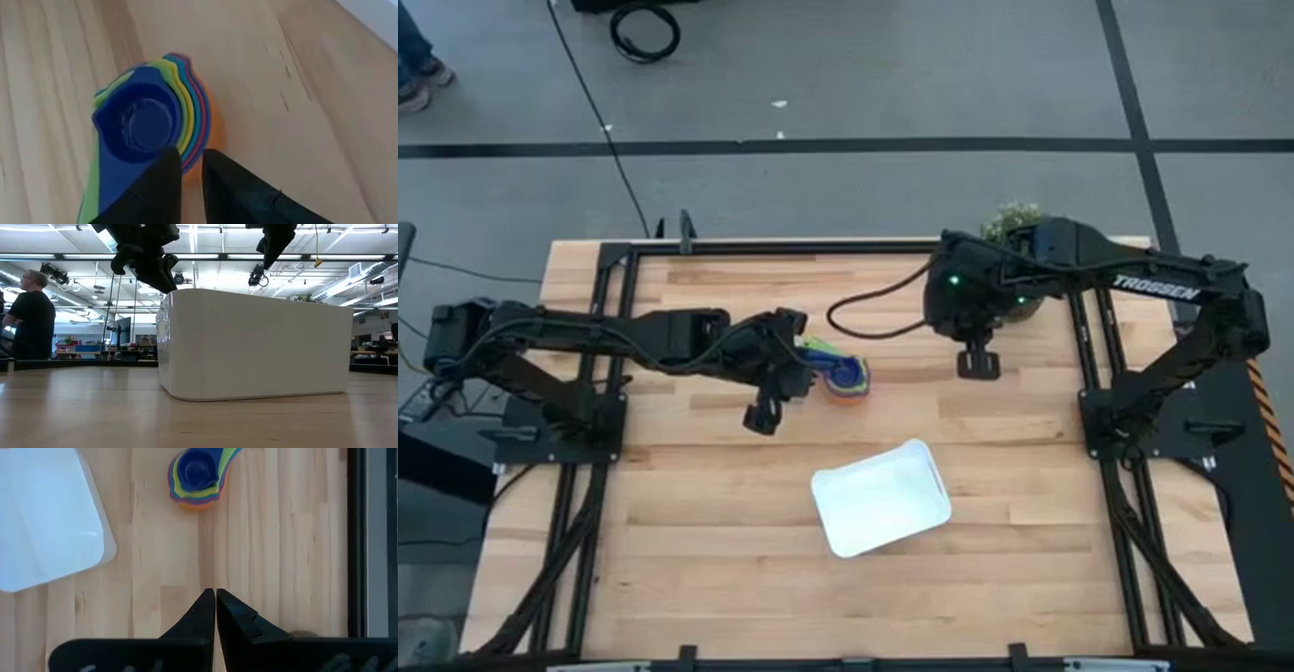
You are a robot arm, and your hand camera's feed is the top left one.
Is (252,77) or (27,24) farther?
(27,24)

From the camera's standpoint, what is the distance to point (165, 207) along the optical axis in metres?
0.068

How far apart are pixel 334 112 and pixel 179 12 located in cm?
14.6

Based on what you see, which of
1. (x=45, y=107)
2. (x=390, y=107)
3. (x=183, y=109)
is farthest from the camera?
(x=45, y=107)

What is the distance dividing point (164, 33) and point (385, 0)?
16.2 cm

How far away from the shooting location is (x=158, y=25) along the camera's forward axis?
30.3cm

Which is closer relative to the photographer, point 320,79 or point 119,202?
point 119,202

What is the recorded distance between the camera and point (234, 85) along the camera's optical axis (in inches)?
10.73

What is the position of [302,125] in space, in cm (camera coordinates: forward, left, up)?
(25.3, -7.0, -0.9)

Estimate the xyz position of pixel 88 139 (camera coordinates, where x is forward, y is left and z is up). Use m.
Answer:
(0.298, 0.095, -0.024)

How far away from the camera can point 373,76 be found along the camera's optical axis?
0.247 m

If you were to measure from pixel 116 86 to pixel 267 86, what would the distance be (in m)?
0.111

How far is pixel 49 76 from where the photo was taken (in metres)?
0.326

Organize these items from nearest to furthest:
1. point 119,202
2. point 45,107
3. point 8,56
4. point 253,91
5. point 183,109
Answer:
point 119,202 → point 183,109 → point 253,91 → point 45,107 → point 8,56

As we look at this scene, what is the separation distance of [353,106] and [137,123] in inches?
5.64

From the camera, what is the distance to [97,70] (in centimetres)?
31.1

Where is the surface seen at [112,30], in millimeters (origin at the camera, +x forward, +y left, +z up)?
(316, 78, 74)

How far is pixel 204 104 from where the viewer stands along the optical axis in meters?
0.214

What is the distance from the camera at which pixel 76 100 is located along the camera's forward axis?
31.1cm

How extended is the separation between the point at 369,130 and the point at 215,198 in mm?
182

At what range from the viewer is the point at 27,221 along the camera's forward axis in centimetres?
29.9

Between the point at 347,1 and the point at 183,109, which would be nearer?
the point at 183,109

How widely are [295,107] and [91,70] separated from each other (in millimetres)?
177
